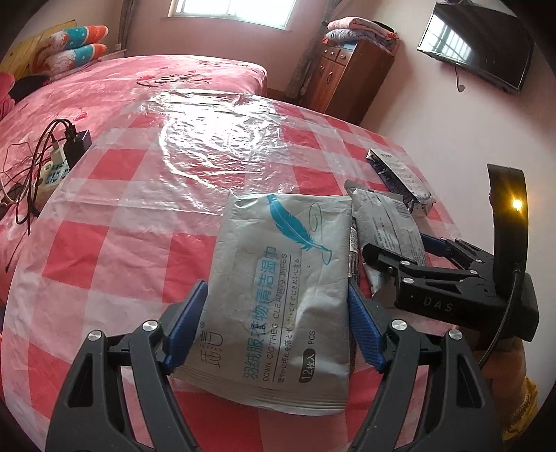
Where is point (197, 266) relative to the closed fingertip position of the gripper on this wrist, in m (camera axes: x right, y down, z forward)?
(-0.053, -0.008, 0.008)

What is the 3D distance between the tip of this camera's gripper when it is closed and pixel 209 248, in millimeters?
55

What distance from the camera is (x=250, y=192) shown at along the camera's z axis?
0.197 metres

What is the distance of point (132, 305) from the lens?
106mm

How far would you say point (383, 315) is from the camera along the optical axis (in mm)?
79

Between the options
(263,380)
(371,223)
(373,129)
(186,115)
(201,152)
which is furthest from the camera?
(373,129)

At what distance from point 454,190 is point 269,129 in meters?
0.843

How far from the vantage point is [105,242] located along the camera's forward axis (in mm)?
124

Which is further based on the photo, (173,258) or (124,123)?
(124,123)

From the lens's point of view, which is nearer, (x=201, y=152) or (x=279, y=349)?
(x=279, y=349)

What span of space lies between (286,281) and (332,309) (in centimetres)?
2.7

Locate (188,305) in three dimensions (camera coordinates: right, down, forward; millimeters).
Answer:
(-40, 36, 88)

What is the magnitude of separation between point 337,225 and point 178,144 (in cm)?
20.1

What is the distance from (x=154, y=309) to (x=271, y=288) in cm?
7.7

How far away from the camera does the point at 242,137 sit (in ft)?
0.853

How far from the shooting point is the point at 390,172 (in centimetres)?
28.5

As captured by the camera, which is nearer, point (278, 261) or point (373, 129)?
point (278, 261)

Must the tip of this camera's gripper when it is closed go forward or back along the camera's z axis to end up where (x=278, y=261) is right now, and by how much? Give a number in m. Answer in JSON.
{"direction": "back", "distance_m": 0.021}

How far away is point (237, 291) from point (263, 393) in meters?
0.053

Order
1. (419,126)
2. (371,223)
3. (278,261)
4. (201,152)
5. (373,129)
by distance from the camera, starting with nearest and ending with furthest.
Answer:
(278,261) < (371,223) < (201,152) < (419,126) < (373,129)

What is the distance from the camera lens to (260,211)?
0.124m

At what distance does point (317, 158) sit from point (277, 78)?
2447 mm

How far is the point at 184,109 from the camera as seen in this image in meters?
0.279

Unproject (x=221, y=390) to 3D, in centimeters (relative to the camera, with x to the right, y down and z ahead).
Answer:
(-2.5, 7.8, 7.7)

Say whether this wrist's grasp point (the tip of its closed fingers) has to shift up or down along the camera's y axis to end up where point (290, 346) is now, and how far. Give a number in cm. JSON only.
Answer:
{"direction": "down", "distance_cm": 2.0}

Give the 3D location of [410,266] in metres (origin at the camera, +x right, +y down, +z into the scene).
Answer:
(0.098, 0.028, 0.129)

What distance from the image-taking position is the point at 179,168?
0.193 meters
